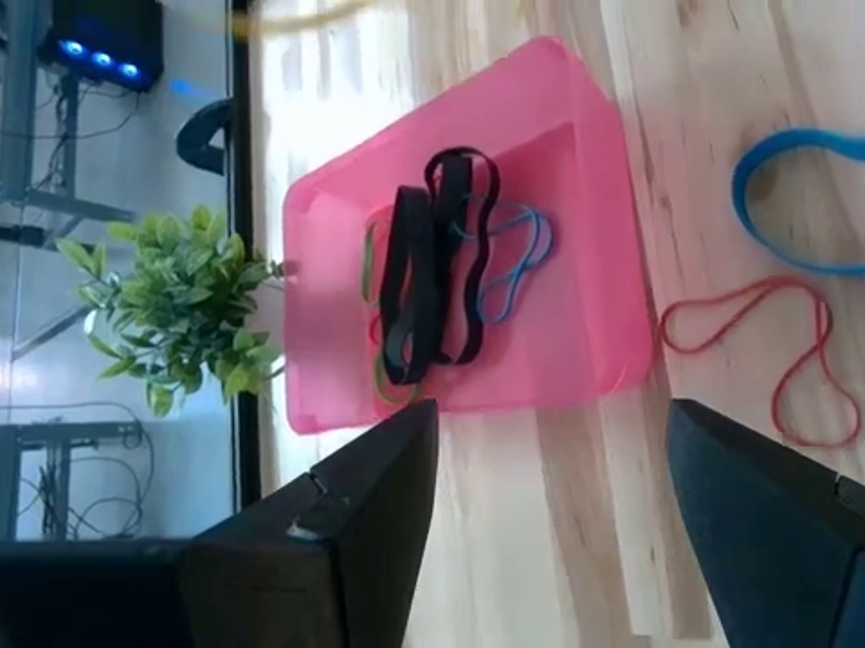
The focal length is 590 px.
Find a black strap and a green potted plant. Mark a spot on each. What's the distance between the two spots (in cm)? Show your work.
Black strap: at (429, 213), depth ≈ 39.2 cm
Green potted plant: at (173, 308), depth ≈ 40.4 cm
Difference in the image plane ≈ 19.1 cm
Depth difference = 40.4 − 39.2 = 1.2 cm
Straight-line distance = √(difference in the image plane² + depth difference²) = √(19.1² + 1.2²) = 19.1 cm
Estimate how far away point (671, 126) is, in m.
0.32
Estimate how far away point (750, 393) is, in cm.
27.8
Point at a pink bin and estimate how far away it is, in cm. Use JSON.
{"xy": [530, 110], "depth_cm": 35.0}
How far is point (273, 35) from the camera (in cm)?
60.7
